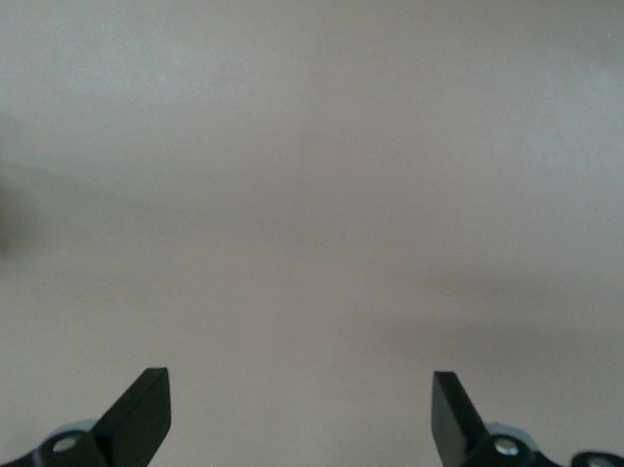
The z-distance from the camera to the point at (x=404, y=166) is 55.6 centimetres.
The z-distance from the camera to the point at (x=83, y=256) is 60.1 centimetres.
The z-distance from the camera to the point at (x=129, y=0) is 53.4 centimetres.
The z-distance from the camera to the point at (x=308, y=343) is 61.1 centimetres.
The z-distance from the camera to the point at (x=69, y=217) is 59.2 centimetres.
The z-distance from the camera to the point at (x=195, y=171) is 57.1 centimetres.
